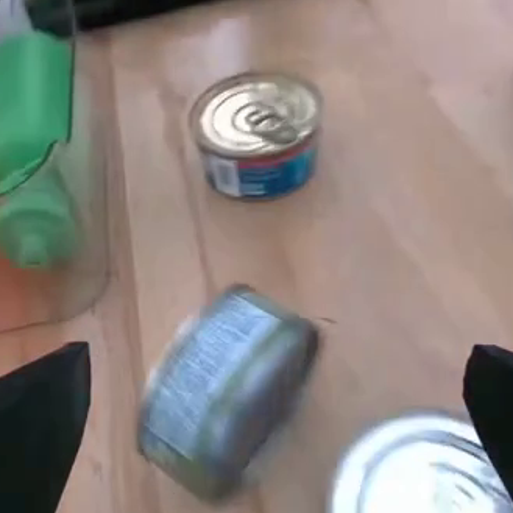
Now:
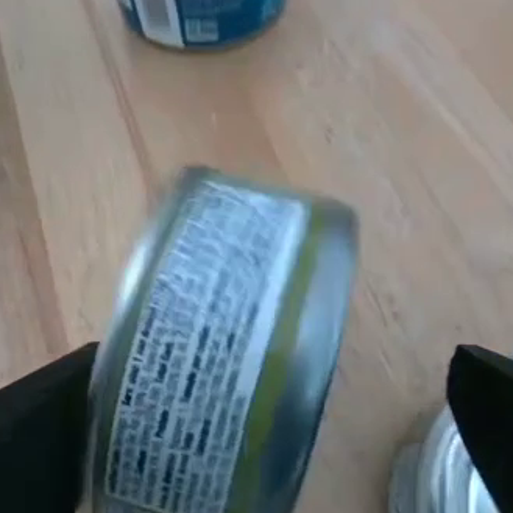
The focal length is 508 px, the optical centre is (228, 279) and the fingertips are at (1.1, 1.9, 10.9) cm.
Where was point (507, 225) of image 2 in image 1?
[445, 334]
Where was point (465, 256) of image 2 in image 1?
[412, 351]
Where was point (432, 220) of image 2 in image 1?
[394, 326]
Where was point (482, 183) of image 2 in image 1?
[433, 304]
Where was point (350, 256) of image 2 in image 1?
[292, 341]
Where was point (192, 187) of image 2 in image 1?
[227, 298]
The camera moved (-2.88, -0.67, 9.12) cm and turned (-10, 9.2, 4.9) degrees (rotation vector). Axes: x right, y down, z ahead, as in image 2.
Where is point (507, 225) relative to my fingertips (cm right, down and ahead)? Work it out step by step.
Same point in image 1: (445, 334)
Lens distortion: small
With the camera's turn undone = (445, 334) rotated by (10, -9.2, -4.9) degrees = (354, 230)
Shift in x = 354 - 507 = -153 px
Pixels from centre = 354 - 228 = 126 px
Depth = (focal length * move right - pixels from centre * move ahead) / shift = (508 * (-2.88) - 126 * 9.12) / (-153) = (-1463.04 - 1149.12) / (-153) = -2612.16 / (-153) = 17.1 cm
Right of the camera = (x - centre x) * depth / focal length = (507 - 228) * 17.1 / 508 = 9.4 cm
Down from the camera = (y - centre y) * depth / focal length = (225 - 279) * 17.1 / 508 = -1.8 cm
Offset = (right, down, depth) - fingertips = (9.4, -1.8, 17.1) - (1.1, 1.9, 10.9) = (8.3, -3.7, 6.2) cm
Between the fingers? no
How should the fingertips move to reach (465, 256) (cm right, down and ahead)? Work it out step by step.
Same point in image 1: (412, 351)
Lens distortion: small
With the camera's turn undone = (412, 351) rotated by (10, -9.2, -4.9) degrees = (325, 249)
Shift in x = 325 - 465 = -140 px
Pixels from centre = 325 - 228 = 97 px
Depth = (focal length * move right - pixels from centre * move ahead) / shift = (508 * (-2.88) - 97 * 9.12) / (-140) = (-1463.04 - 884.64) / (-140) = -2347.68 / (-140) = 16.8 cm
Right of the camera = (x - centre x) * depth / focal length = (465 - 228) * 16.8 / 508 = 7.8 cm
Down from the camera = (y - centre y) * depth / focal length = (256 - 279) * 16.8 / 508 = -0.8 cm
Offset = (right, down, depth) - fingertips = (7.8, -0.8, 16.8) - (1.1, 1.9, 10.9) = (6.7, -2.7, 5.9) cm
Between the fingers? no
